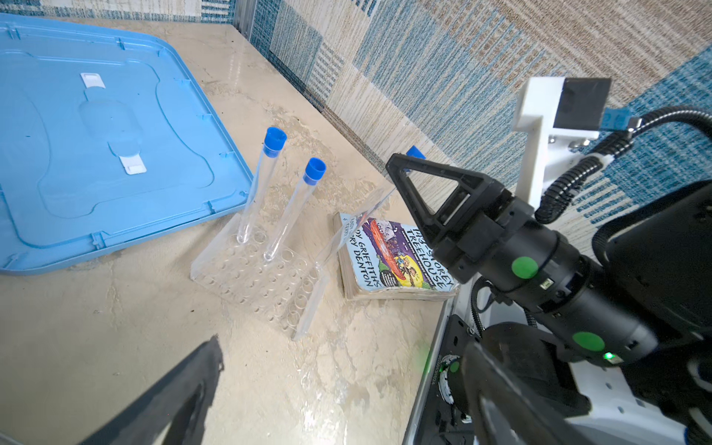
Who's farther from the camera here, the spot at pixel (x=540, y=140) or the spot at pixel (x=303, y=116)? spot at pixel (x=303, y=116)
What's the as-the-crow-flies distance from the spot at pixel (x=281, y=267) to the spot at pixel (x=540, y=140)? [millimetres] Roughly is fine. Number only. 285
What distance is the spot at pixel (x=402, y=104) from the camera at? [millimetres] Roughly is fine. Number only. 518
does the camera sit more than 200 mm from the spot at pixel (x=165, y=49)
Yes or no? Yes.
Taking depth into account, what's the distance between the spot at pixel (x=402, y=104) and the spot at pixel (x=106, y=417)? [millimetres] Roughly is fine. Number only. 575
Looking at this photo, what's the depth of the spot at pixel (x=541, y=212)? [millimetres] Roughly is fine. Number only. 177
